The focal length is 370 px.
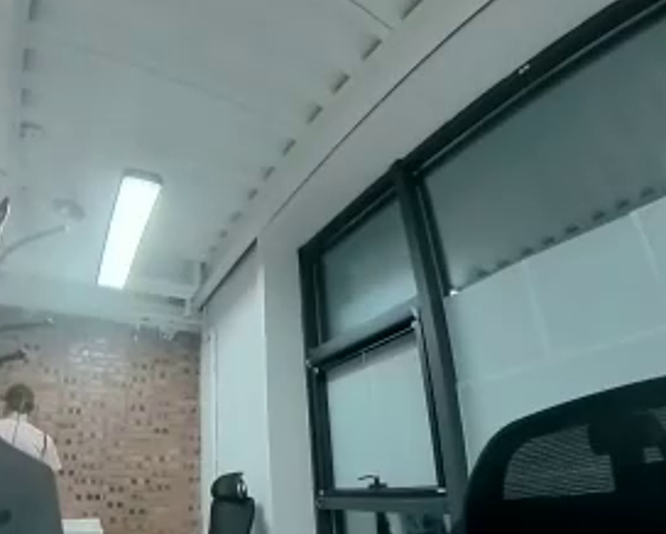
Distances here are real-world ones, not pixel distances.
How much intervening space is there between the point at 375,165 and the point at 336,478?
177.0cm

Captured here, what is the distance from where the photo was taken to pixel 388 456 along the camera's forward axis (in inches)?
62.37

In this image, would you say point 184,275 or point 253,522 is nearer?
point 253,522

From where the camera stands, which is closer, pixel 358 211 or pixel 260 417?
pixel 260 417

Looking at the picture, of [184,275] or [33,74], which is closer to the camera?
[33,74]

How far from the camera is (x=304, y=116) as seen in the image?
2070mm

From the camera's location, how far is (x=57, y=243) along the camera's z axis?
258.7cm

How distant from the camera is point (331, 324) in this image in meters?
2.317

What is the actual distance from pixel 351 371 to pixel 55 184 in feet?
7.306

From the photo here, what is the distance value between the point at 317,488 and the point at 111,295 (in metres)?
2.367

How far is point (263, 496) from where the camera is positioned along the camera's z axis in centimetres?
175.6

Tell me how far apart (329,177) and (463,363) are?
1270 millimetres

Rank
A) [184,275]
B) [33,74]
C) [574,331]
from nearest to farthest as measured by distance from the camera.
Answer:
1. [574,331]
2. [33,74]
3. [184,275]

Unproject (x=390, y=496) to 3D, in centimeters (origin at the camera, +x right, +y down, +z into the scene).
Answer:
(27.3, 102.3, 143.5)

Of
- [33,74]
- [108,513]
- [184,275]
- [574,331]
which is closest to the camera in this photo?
[574,331]

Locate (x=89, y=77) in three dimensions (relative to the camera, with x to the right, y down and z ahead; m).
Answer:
(-1.169, -1.004, 1.621)

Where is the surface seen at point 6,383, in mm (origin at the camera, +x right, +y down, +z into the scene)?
(-2496, 725, 2134)

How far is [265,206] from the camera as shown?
2427mm

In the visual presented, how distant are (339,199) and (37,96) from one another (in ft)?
5.772

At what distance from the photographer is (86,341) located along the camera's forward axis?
8.803ft

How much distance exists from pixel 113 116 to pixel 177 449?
2.495 m

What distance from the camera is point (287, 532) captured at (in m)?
1.639

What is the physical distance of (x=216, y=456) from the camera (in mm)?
2448
